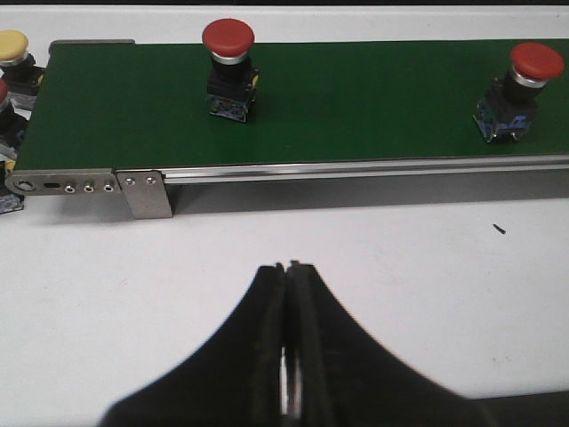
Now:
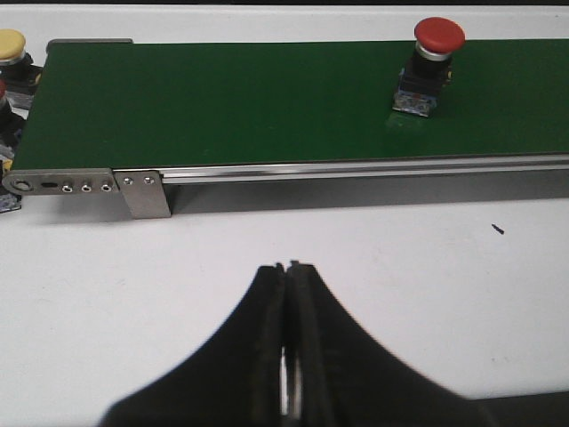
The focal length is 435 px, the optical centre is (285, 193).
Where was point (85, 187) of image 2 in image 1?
[88, 187]
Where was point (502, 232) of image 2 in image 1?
[503, 232]
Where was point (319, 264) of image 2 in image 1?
[319, 264]
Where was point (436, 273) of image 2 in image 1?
[436, 273]
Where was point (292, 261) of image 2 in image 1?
[292, 262]
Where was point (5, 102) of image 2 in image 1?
[8, 103]
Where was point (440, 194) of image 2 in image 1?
[441, 194]
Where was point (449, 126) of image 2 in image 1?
[450, 127]
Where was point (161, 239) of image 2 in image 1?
[163, 239]
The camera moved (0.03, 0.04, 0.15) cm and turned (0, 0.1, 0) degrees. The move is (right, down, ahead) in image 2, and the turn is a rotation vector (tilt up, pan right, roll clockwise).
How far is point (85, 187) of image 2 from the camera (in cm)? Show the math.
Match in image 1: (88, 187)
Lens distortion: small
Corrected for the turn = (88, 187) rotated by (0, -0.1, 0) degrees = (87, 187)
Shift in x = 87 - 85 = 2 px, too small to triangulate
Depth ~ 33.6 cm
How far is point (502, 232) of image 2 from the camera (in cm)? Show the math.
Match in image 1: (503, 232)
Lens distortion: small
Corrected for the turn = (503, 232) rotated by (0, -0.1, 0) degrees = (502, 232)
Shift in x = 502 - 502 = 0 px, too small to triangulate
Depth ~ 40.3 cm
